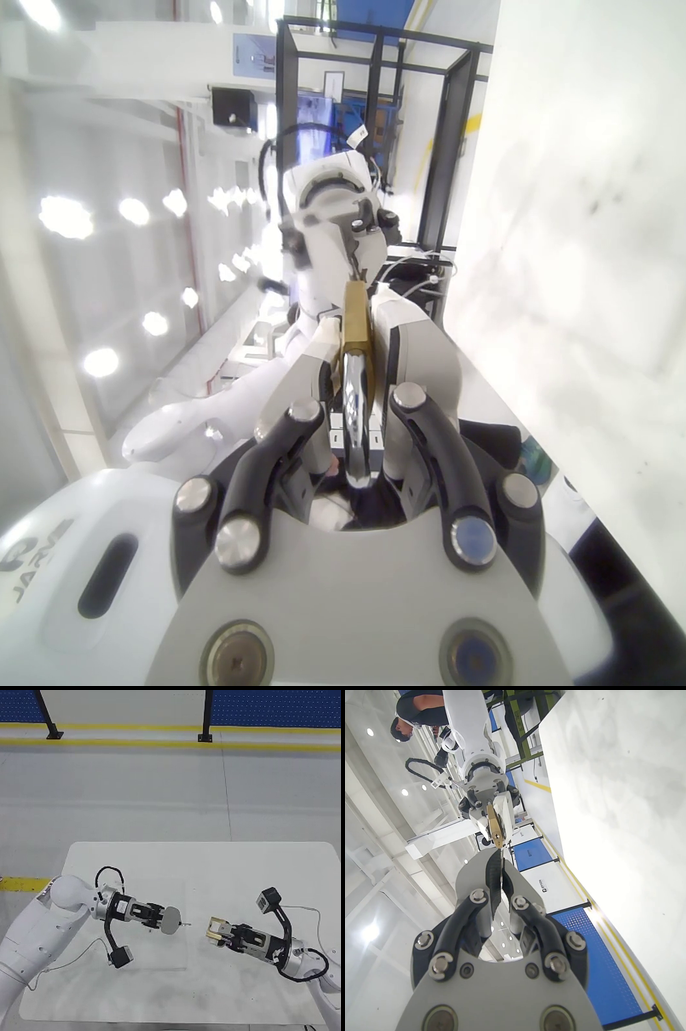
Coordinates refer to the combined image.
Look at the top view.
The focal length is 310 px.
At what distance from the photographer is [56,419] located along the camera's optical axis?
12.212 feet

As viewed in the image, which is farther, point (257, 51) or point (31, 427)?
point (31, 427)

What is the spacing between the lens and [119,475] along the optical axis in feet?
1.161

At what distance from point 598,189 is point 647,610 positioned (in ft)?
2.141

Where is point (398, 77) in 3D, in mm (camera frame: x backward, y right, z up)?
(-2638, 497, 2434)

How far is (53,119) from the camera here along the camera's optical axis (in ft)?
9.649

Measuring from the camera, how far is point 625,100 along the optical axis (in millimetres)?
211

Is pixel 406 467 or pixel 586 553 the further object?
pixel 586 553

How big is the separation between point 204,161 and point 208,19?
1.878 m

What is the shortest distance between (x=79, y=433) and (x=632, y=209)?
509.5 centimetres

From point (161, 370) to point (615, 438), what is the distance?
5688mm

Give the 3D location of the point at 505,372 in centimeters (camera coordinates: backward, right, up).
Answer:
(-39.3, 21.3, -4.0)

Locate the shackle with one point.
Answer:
(352, 415)

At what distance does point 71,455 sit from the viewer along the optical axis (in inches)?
154.04

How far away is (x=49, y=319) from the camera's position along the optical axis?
330.5cm

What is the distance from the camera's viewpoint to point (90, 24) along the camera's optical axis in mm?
2767

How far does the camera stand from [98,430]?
3973mm

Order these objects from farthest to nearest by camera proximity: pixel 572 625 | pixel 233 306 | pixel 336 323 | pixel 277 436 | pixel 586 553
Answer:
1. pixel 233 306
2. pixel 586 553
3. pixel 572 625
4. pixel 336 323
5. pixel 277 436
